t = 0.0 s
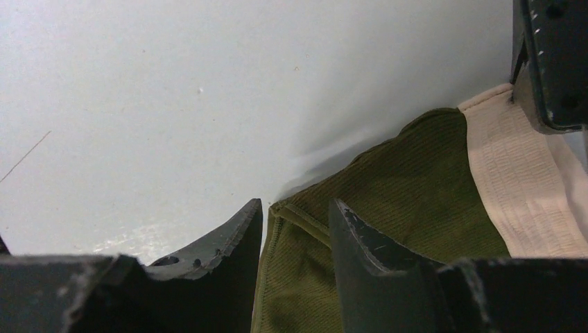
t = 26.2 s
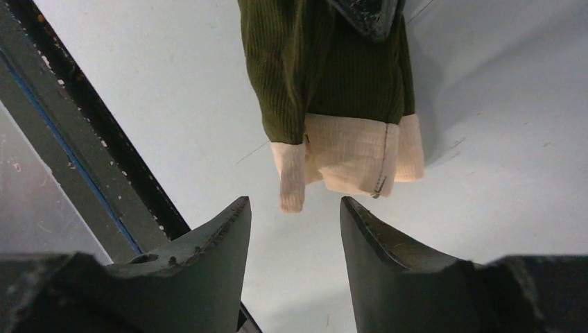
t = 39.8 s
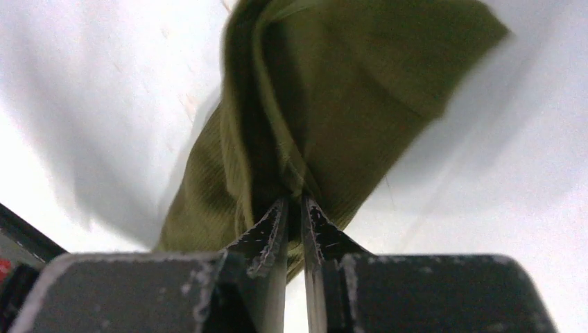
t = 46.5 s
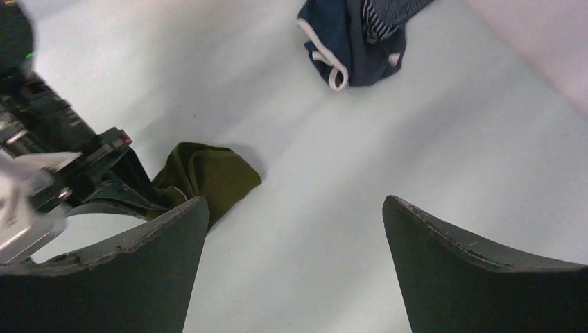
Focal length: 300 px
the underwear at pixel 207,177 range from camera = 36.1 centimetres.
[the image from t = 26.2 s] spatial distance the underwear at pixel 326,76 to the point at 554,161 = 12.1 centimetres.
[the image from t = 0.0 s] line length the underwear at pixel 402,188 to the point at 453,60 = 6.9 centimetres.
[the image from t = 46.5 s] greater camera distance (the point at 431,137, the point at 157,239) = The point at 431,137.
